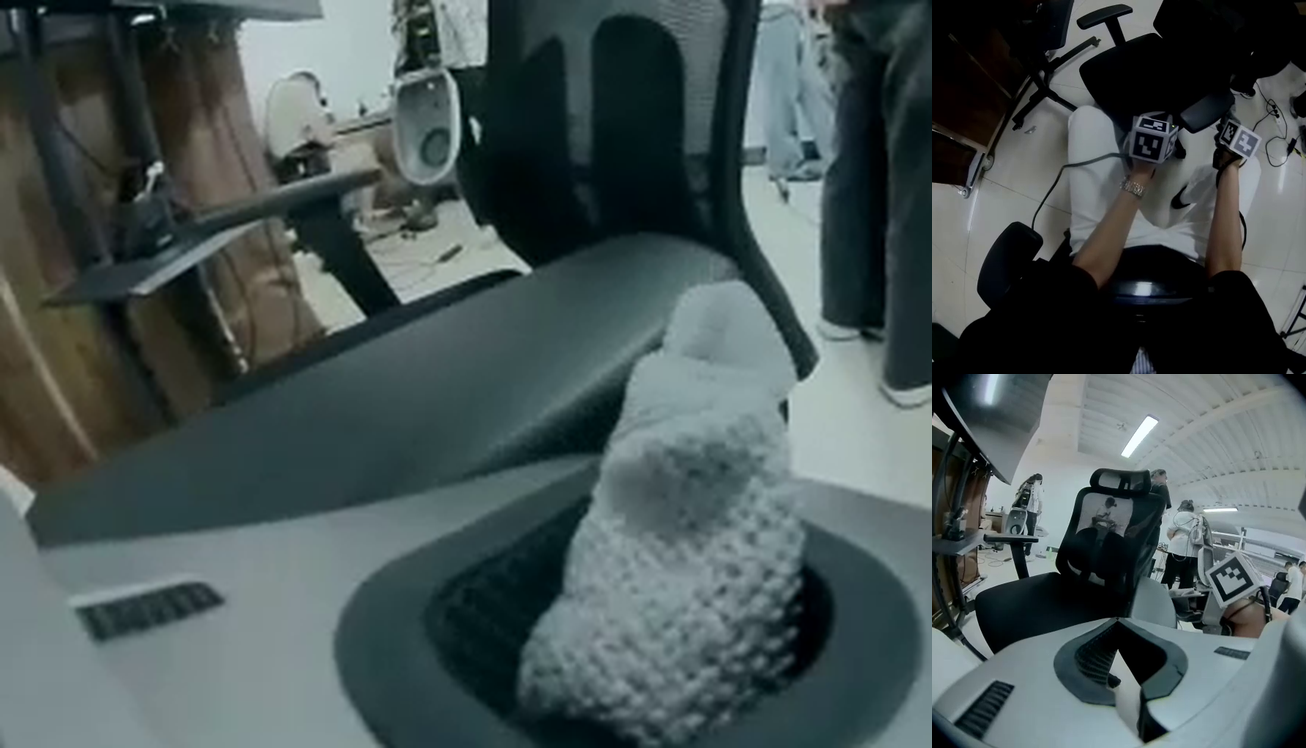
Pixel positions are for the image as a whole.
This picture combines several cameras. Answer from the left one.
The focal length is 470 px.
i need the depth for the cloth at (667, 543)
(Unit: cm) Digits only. 8.0
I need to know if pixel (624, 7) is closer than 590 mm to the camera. Yes.
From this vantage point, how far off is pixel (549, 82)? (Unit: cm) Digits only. 40.5
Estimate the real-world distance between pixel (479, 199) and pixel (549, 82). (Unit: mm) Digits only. 202
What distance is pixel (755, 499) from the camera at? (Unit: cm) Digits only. 7.4
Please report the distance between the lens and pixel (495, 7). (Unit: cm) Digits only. 43.5
